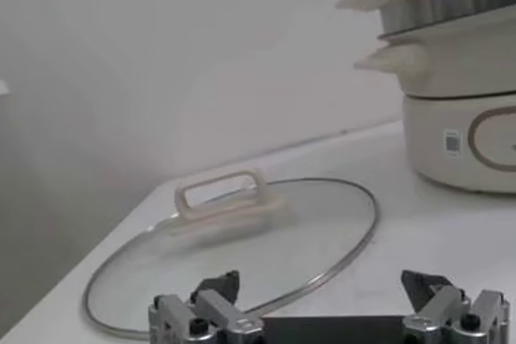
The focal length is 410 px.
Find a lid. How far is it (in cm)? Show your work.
Location: (284, 231)
Endpoints: (93, 276), (378, 216)
Size in the image = sqrt((378 - 93)^2 + (276 - 216)^2) = 291 px
Actual size: about 29.1 cm
Depth = focal length * actual size / size in the image = 410 * 29.1 / 291 = 41.0 cm
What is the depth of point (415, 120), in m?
0.392
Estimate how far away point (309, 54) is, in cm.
69.4
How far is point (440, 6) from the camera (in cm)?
30.9
